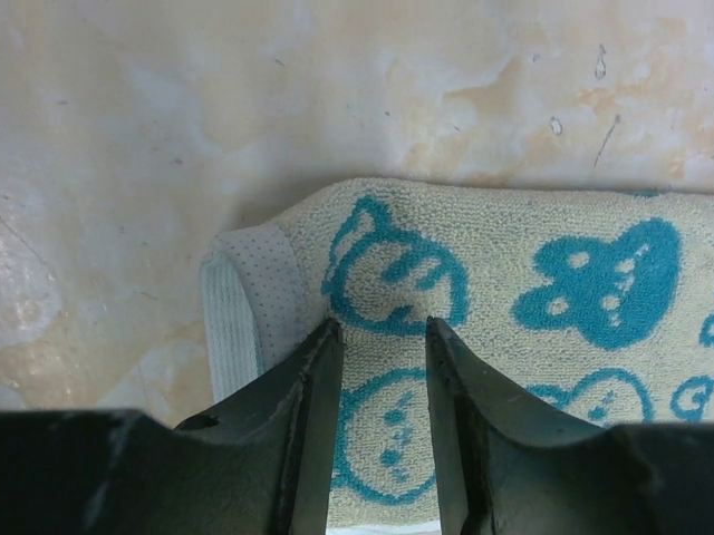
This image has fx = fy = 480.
Range to the spot at pixel [563, 388]? Give it in mm. -> 178
Range to the towel at [570, 269]? Give it in mm. -> 163
Range to the spot at pixel [587, 145]? Give it in mm. -> 161
Range to the spot at pixel [219, 46]? Give it in mm. -> 127
